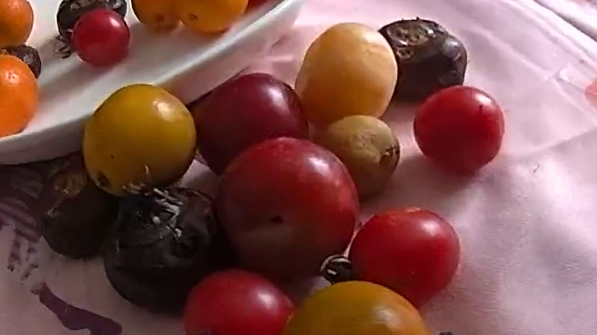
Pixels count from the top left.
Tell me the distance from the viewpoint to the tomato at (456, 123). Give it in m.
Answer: 0.159 metres.
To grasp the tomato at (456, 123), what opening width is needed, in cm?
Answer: 3.0 centimetres.
